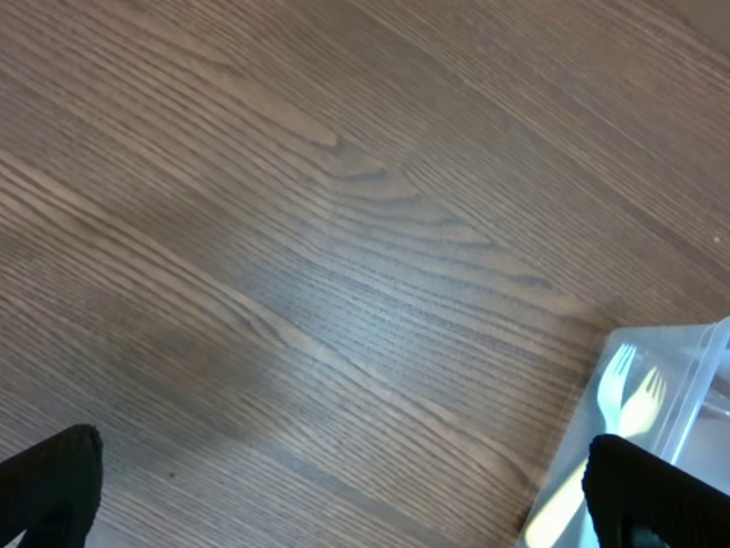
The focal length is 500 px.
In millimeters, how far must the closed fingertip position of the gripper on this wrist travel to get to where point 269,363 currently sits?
223

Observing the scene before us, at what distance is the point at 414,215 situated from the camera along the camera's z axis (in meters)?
0.341

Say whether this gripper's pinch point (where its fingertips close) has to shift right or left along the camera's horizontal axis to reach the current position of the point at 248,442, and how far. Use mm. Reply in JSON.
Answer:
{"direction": "left", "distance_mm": 68}

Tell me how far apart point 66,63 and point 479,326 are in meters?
0.314

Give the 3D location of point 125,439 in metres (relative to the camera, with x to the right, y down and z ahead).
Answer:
(-0.142, 0.098, 0.285)

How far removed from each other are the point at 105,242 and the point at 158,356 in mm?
76

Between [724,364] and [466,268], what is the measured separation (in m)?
0.194

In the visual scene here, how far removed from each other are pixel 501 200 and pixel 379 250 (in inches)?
3.90

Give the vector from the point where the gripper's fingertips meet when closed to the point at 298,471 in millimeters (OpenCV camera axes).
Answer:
(-38, 90, 215)

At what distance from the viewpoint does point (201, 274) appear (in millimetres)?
303

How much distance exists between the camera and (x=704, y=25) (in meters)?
0.412

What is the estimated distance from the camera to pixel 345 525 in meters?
0.315

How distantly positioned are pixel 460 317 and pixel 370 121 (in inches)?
5.82

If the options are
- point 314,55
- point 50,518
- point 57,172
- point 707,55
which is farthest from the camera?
point 707,55

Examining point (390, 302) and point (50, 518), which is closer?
point (50, 518)

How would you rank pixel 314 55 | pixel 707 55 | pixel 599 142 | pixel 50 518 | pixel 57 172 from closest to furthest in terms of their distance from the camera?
pixel 50 518 → pixel 57 172 → pixel 314 55 → pixel 599 142 → pixel 707 55

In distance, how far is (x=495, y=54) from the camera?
36.5cm

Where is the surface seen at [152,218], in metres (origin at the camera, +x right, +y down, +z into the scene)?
(-0.130, -0.034, 0.297)

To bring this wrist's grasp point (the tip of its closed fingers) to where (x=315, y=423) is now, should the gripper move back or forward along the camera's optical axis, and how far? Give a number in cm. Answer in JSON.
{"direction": "forward", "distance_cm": 22.0}

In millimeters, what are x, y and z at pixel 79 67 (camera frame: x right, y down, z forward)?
(-174, -125, 292)

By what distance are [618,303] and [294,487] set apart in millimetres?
270

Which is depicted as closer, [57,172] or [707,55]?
[57,172]

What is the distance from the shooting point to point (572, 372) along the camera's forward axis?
0.365 metres

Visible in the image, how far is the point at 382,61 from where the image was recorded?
1.123ft

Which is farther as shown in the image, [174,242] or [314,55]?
[314,55]

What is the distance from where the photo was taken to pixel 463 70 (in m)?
0.358

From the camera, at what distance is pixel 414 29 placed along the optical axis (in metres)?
0.350
